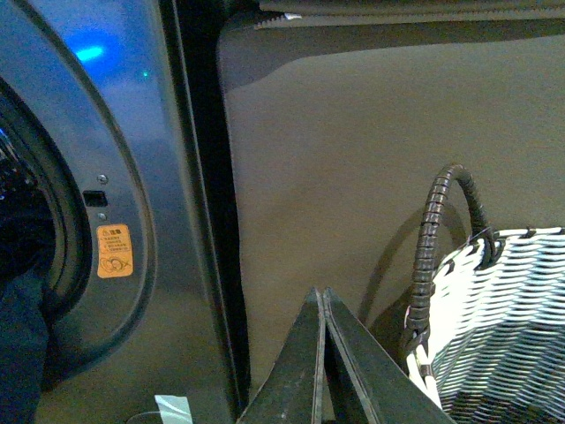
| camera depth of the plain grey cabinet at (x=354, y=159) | 298 millimetres |
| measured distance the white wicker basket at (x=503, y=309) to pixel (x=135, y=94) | 410 millimetres |
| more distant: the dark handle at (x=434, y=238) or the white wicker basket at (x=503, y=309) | The white wicker basket |
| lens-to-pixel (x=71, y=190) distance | 314 millimetres |
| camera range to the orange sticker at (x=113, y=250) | 344 millimetres |
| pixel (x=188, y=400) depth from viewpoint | 455 millimetres |
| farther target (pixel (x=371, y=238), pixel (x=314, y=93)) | Pixel (x=371, y=238) |
